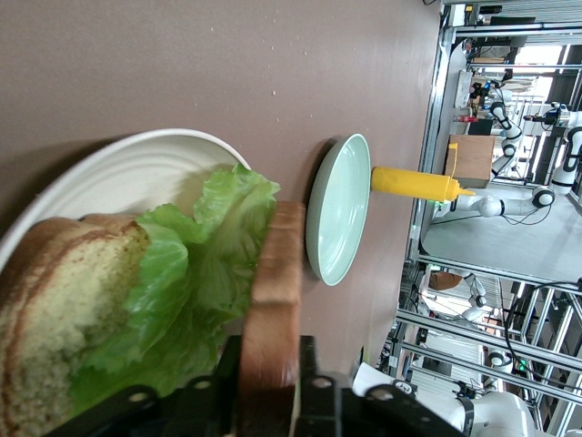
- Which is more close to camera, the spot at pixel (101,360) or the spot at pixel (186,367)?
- The spot at pixel (101,360)
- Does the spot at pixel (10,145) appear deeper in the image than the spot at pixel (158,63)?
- No
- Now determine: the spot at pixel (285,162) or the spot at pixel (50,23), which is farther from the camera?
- The spot at pixel (285,162)
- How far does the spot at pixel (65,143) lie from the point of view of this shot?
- ~15.4 cm
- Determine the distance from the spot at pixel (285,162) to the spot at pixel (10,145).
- ~23.4 cm
